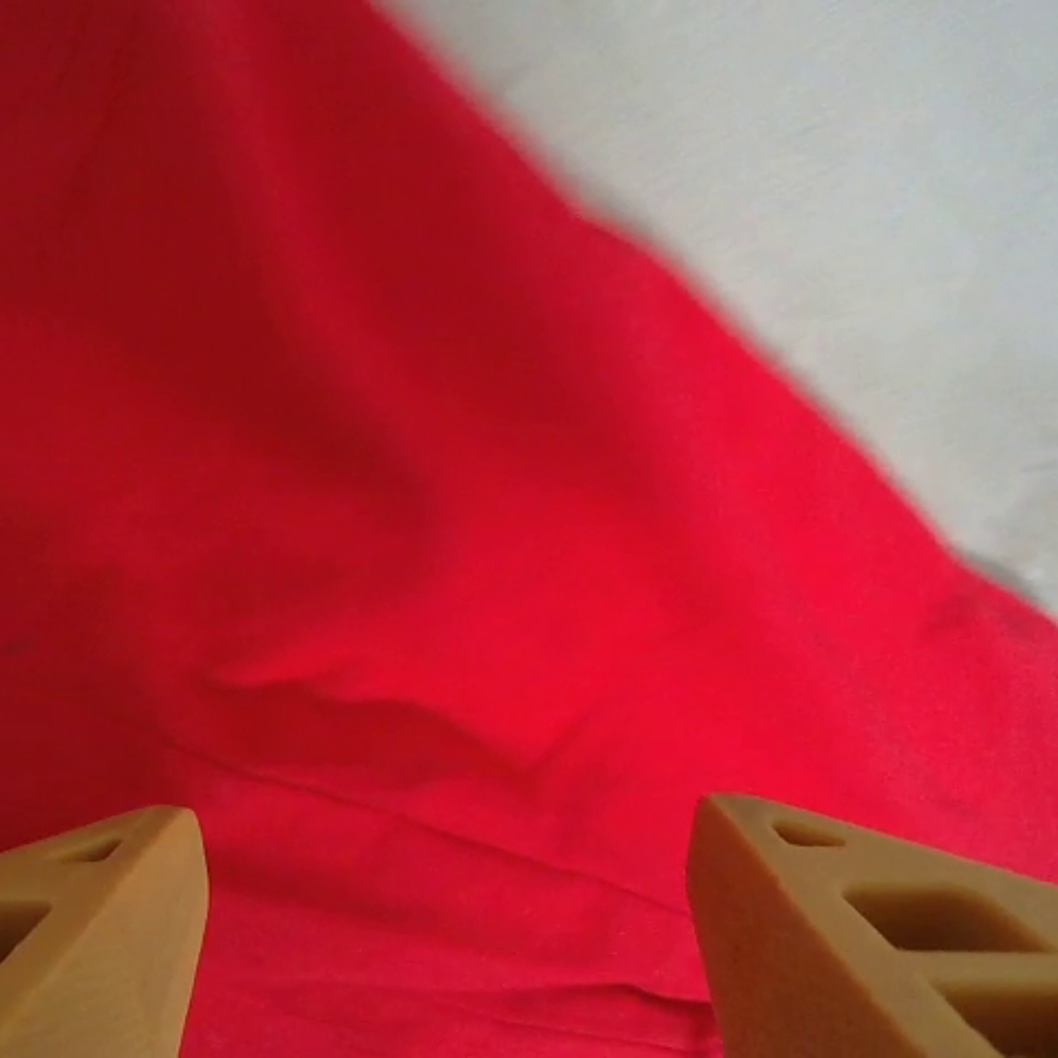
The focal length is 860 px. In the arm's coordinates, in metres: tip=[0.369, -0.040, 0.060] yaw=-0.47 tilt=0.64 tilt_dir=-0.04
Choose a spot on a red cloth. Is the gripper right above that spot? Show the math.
Red cloth: at (223, 450)
Going straight down, the gripper lands at: (298, 721)
Gap right in the image ≈ -0.008 m
Gap up in the image ≈ 0.038 m
Image right, in the arm's axes = (cos(yaw), sin(yaw)) = (cos(-0.47), sin(-0.47)) = (0.892, -0.453)
Image up, in the arm's axes = (-sin(yaw), cos(yaw)) = (0.453, 0.892)
Move = gap right · image right + gap up · image up = -0.008 · (0.892, -0.453) + 0.038 · (0.453, 0.892) = (0.010, 0.038) m
Goal = tip + move = (0.369, -0.040) + (0.010, 0.038) = (0.379, -0.002) m
Length of the move = √(0.010² + 0.038²) = 0.039 m
Lined up (within 0.02 m)? 0.039 ≥ 0.02, so no
